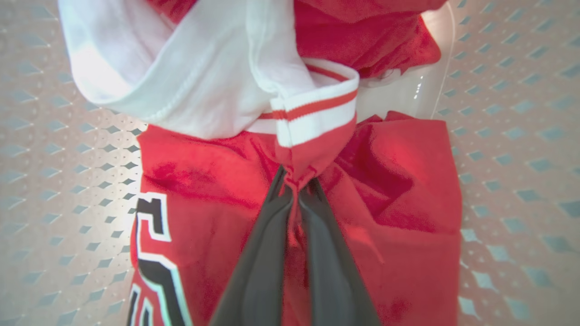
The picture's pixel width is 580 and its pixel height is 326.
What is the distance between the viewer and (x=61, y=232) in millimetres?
105

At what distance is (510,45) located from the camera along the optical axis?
120 mm

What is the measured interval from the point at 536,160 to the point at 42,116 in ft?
0.720

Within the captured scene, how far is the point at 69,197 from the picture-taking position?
0.109m

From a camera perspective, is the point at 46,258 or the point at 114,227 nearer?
the point at 46,258

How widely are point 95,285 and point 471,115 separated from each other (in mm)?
235

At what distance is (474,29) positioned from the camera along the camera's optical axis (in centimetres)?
14.6

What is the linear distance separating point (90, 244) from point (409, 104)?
22.9cm

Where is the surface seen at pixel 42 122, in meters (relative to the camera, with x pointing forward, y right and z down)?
(0.093, -0.111, -0.016)

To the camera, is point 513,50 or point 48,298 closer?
point 48,298

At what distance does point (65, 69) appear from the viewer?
0.313 feet

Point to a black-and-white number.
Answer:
(152, 257)

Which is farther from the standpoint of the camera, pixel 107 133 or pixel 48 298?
pixel 107 133

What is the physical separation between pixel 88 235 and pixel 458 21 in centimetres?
27.5

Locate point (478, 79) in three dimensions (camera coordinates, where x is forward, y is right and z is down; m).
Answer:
(0.139, 0.122, -0.051)

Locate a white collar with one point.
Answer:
(181, 86)

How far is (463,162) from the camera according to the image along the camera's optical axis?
0.134m

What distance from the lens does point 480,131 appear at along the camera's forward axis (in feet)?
0.421

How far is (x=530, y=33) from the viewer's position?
0.354ft
